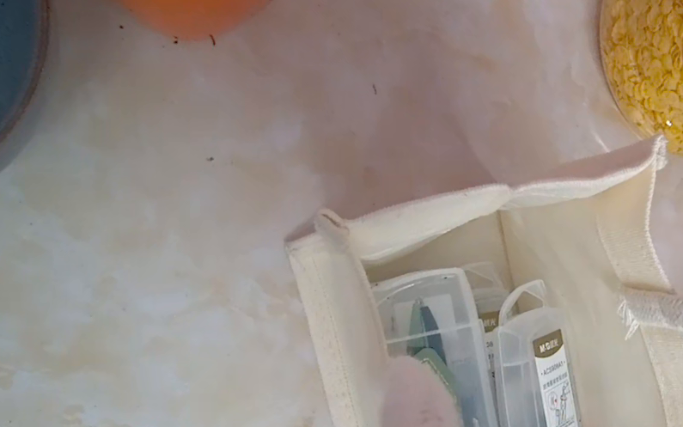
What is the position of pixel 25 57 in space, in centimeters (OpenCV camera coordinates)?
(-10.2, -4.7, 25.4)

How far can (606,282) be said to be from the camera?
21.5 cm

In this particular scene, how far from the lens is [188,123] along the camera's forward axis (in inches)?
12.44

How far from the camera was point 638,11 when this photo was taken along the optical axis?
32.5 cm

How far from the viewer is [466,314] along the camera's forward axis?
235mm

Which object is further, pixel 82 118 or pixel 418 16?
pixel 418 16

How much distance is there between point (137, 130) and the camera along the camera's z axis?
0.312 m

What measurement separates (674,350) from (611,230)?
52mm

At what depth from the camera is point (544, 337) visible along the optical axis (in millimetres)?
234

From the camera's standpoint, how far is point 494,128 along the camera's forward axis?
0.343 meters

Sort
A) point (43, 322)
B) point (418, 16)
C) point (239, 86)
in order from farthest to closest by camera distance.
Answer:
point (418, 16)
point (239, 86)
point (43, 322)

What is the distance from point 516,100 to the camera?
0.349 m

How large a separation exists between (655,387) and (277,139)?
216 mm

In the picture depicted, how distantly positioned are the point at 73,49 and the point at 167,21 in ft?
0.163

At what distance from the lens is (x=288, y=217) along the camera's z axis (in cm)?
31.5

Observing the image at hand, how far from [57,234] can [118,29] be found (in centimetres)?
9.1

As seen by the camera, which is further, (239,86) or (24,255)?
(239,86)

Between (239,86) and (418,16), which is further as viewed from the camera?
(418,16)

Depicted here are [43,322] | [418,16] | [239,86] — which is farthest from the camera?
[418,16]

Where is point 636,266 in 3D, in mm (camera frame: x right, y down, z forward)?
(110, 17, 199)

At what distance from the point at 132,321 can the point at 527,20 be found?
267 mm

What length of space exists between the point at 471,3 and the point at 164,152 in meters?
0.184

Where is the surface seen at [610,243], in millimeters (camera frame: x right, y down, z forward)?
(102, 9, 206)
